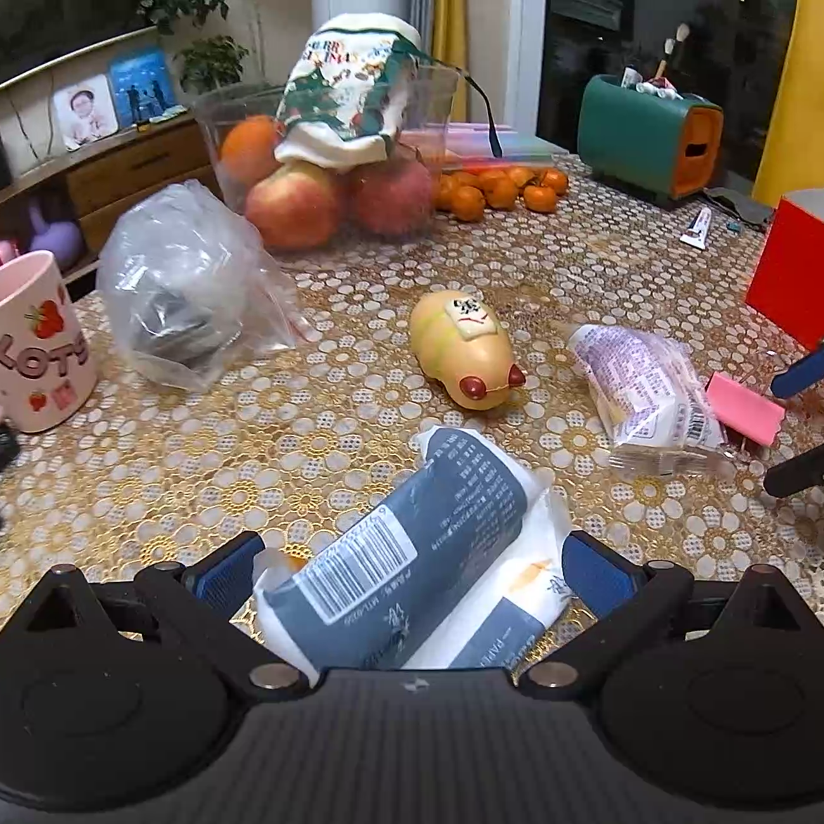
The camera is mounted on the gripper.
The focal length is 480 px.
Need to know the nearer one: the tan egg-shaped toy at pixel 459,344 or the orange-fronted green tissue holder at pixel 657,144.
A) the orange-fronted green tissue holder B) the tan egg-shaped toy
B) the tan egg-shaped toy
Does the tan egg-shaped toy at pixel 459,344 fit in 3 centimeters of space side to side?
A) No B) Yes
A) No
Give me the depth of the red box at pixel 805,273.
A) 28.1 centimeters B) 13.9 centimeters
A) 28.1 centimeters
